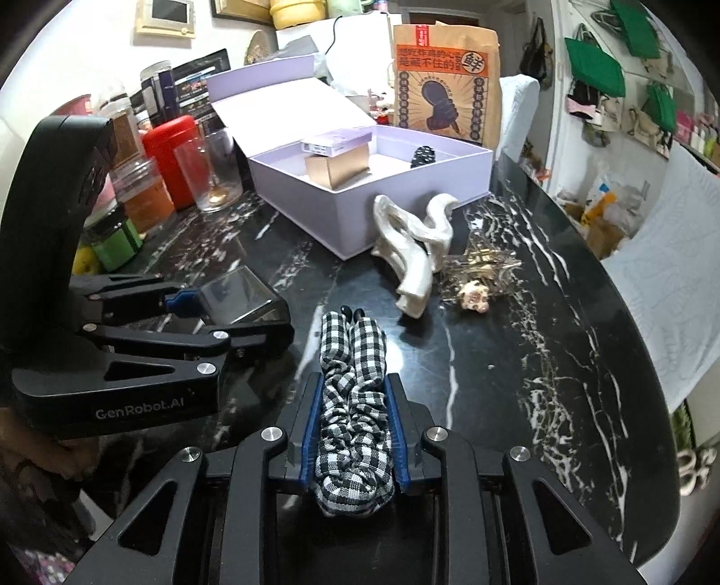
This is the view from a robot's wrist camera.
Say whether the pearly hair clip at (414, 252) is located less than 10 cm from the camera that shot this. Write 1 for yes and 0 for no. 0
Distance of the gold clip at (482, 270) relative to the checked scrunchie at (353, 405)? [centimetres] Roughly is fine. My estimate is 12 cm.
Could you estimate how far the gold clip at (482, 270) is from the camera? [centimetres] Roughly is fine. I'd say 17 cm.
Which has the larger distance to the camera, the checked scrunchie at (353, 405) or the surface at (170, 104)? The surface at (170, 104), by depth.
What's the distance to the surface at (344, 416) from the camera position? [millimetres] I'd estimate 101 mm.
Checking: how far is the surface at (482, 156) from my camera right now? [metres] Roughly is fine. That's 0.25 m.
